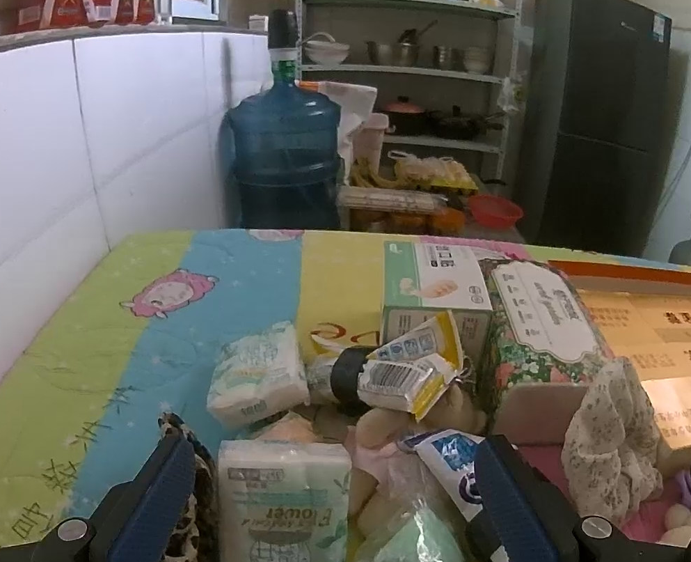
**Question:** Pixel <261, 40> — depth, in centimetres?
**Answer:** 124.5

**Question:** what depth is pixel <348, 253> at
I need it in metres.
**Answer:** 0.447

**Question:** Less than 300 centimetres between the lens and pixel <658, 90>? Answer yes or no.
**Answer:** yes

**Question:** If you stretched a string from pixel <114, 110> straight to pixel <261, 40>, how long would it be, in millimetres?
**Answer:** 955

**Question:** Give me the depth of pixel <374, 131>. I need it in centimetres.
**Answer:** 142.0

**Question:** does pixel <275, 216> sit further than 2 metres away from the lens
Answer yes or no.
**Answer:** no

